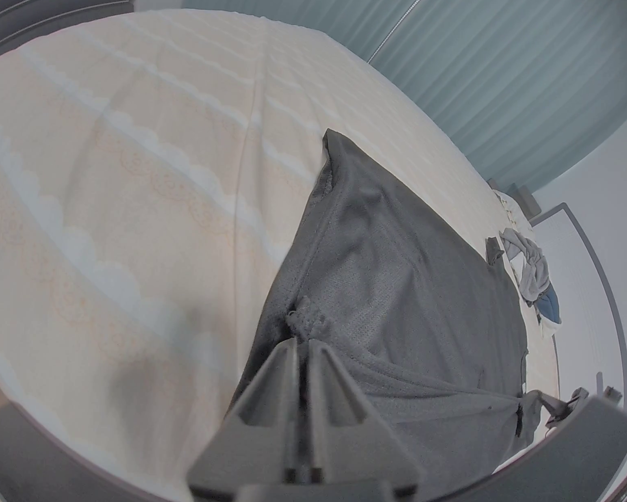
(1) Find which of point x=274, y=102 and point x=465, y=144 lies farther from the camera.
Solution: point x=465, y=144
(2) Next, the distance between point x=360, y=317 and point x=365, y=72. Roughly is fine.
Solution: 33 inches
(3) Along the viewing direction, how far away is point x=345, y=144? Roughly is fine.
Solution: 8 inches
